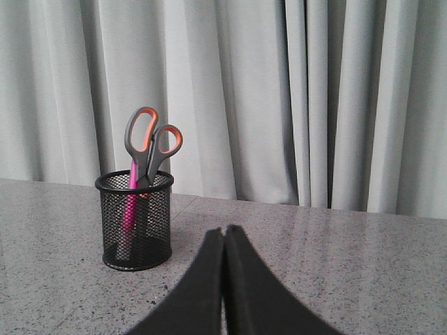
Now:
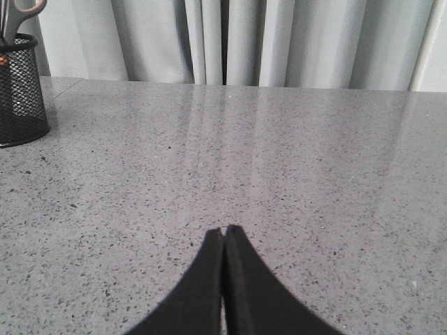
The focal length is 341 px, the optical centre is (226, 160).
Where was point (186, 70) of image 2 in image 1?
[290, 191]
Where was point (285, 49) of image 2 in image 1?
[395, 176]
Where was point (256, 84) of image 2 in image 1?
[364, 210]
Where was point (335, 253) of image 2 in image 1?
out of view
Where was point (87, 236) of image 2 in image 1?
out of view
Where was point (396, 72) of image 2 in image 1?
out of view
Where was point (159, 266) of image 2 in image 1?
out of view
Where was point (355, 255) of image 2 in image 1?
out of view
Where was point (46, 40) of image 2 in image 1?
[172, 164]
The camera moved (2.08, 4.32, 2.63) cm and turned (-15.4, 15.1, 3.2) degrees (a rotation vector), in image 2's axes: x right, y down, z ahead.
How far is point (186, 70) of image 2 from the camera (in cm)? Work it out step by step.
Same point in image 1: (290, 191)
Lens distortion: small
Corrected for the turn = (290, 191) rotated by (15.4, -15.1, -3.2) degrees = (198, 97)
Shift in y = 97 - 70 = 27 px
Pixels from centre = 97 - 160 = -63 px
Depth = (focal length · move down - pixels from centre · move ahead) / shift = (341 · 4.32 - (-63) · 2.63) / 27 = (1473.12 - (-165.69)) / 27 = 1638.81 / 27 = 60.7 cm
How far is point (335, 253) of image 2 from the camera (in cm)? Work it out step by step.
Same point in image 1: out of view, so can't triangulate
Estimated depth ≈ 22.6 cm
